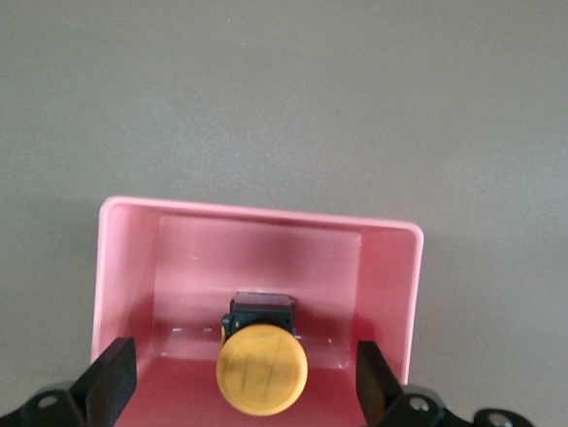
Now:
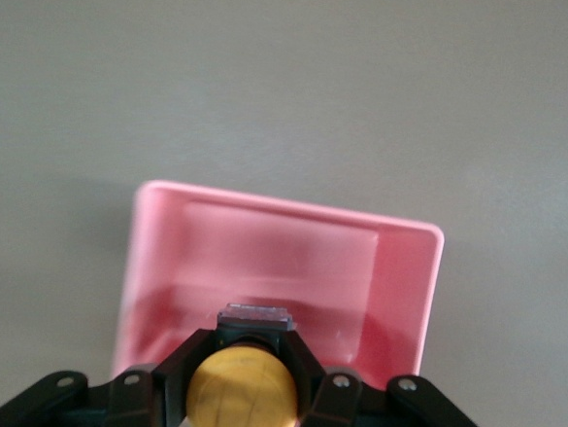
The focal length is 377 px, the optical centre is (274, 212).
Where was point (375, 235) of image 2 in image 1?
[357, 237]
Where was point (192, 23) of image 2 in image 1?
[155, 30]
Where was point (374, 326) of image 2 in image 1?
[362, 329]
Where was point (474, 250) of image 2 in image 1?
[461, 244]
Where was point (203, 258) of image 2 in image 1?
[182, 270]
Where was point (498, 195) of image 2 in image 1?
[482, 185]
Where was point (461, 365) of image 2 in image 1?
[456, 363]
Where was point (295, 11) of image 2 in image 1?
[260, 11]
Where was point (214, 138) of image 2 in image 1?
[185, 146]
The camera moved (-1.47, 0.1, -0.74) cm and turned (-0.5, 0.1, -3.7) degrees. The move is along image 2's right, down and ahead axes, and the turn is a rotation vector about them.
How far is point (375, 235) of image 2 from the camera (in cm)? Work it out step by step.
In image 1: (357, 237)
Lens distortion: small
Corrected for the turn = (357, 237) rotated by (0.5, -0.1, 3.7) degrees = (355, 239)
Disparity in x = 355 − 375 = -20 px
Pixels from centre = 355 − 274 = 81 px
Depth = (focal length × move right − pixels from centre × move ahead) / disparity = (377 × (-1.47) − 81 × (-0.74)) / (-20) = (-554.19 − (-59.94)) / (-20) = -494.25 / (-20) = 24.7 cm
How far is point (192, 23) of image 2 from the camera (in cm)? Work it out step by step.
In image 1: (155, 30)
Lens distortion: small
Corrected for the turn = (155, 30) rotated by (0.5, -0.1, 3.7) degrees = (166, 18)
Disparity in x = 166 − 192 = -26 px
Pixels from centre = 166 − 274 = -108 px
Depth = (focal length × move right − pixels from centre × move ahead) / disparity = (377 × (-1.47) − (-108) × (-0.74)) / (-26) = (-554.19 − 79.92) / (-26) = -634.11 / (-26) = 24.4 cm
